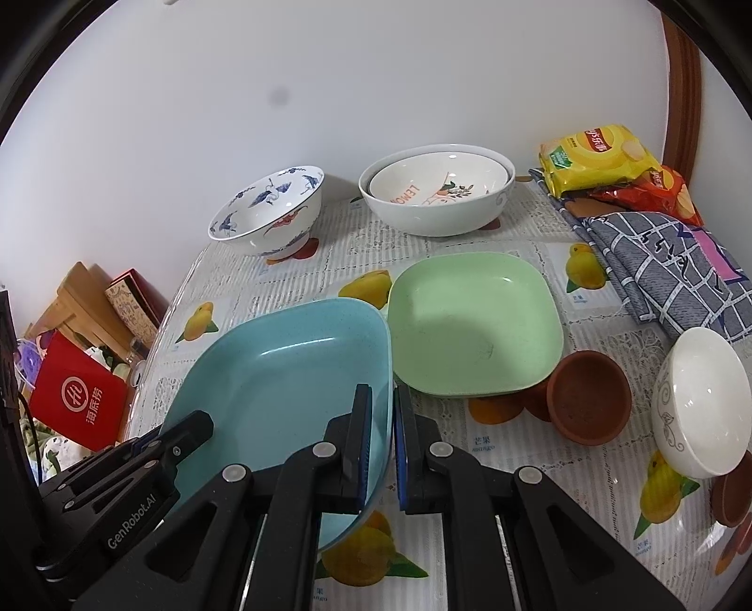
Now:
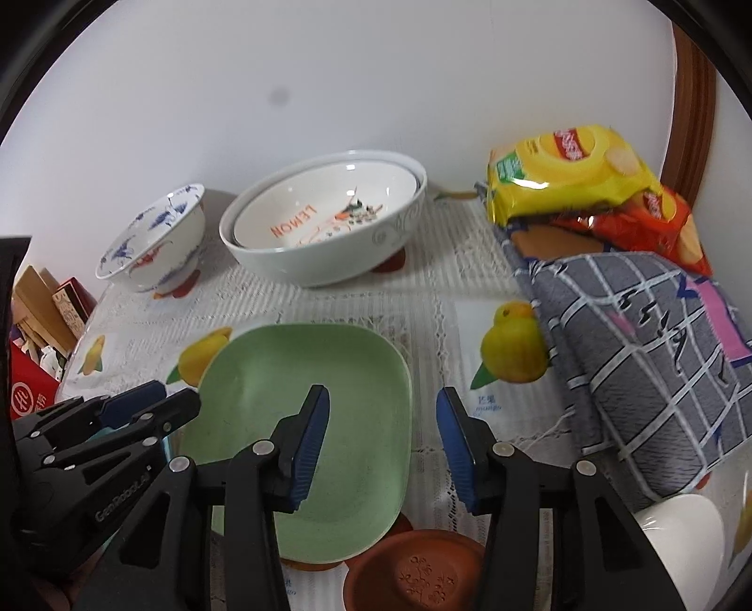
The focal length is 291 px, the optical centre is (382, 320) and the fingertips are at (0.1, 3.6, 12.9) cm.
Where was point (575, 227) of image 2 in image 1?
[605, 198]
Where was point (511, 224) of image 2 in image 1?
[563, 197]
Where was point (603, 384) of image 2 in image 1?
[642, 276]
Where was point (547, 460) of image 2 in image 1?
[620, 330]
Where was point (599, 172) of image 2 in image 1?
[618, 159]
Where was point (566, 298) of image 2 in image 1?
[611, 234]
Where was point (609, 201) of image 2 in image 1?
[626, 178]
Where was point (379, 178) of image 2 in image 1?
[476, 164]
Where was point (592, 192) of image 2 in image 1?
[615, 172]
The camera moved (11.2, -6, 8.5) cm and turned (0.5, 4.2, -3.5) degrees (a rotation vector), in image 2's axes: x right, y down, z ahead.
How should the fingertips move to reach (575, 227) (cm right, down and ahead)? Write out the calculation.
Match in image 1: (605, 198)
Lens distortion: too large to triangulate
Depth ~ 24.1 cm
Right of the camera ~ 19.9 cm
Down from the camera ~ -9.6 cm
From the fingertips = (right, down, depth) - fingertips = (19.9, -9.6, 24.1) - (0.1, 3.6, 12.9) = (19.8, -13.2, 11.2) cm
Between the fingers? no
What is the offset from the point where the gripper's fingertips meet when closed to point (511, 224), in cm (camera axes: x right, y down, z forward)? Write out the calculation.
Match in image 1: (563, 197)
Lens distortion: too large to triangulate
Depth ~ 26.1 cm
Right of the camera ~ 13.0 cm
Down from the camera ~ -9.7 cm
From the fingertips = (right, down, depth) - fingertips = (13.0, -9.7, 26.1) - (0.1, 3.6, 12.9) = (12.9, -13.3, 13.2) cm
Between the fingers? no
